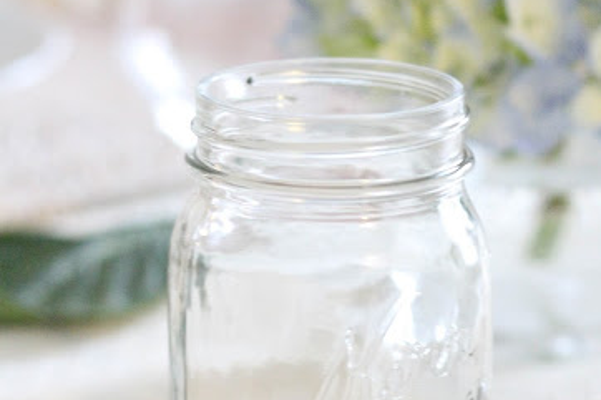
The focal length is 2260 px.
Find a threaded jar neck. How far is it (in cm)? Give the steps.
Pixel: (329, 121)
Edges: (193, 125), (465, 125)
Size in the image = 465 - 193 = 272 px
Actual size ≈ 6.9 cm
Depth = focal length * actual size / size in the image = 2260 * 6.9 / 272 = 57.3 cm
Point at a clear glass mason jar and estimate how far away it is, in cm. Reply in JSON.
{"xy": [329, 337], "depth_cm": 57.9}
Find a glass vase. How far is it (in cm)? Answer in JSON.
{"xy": [583, 241], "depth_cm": 79.4}
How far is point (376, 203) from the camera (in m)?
0.556
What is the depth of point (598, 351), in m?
0.755
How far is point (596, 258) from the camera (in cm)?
79.3
